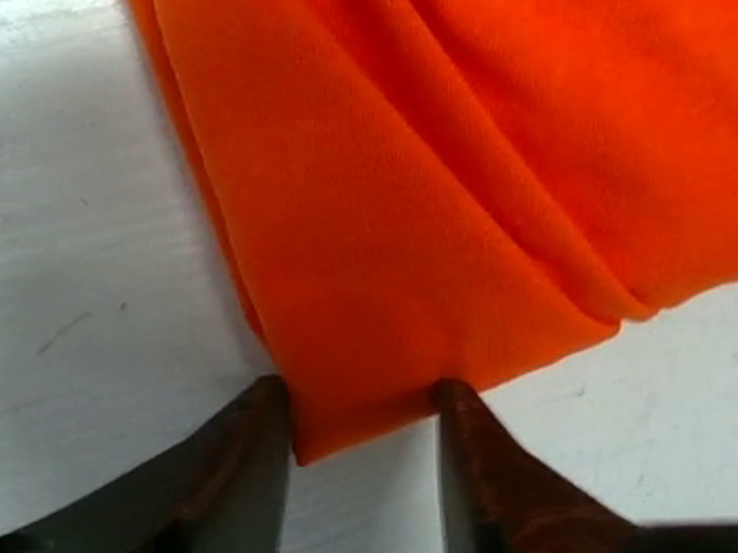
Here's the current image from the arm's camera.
Tell me if the orange cloth at (577, 47) is nearer to the camera than 0.2 m.
Yes.
Is the spot at pixel (589, 478) nearer to the camera than the spot at pixel (633, 118), or the other way round?
spot at pixel (633, 118)
What's the distance from my viewpoint to the spot at pixel (110, 34) (m)? Just the number.
0.127
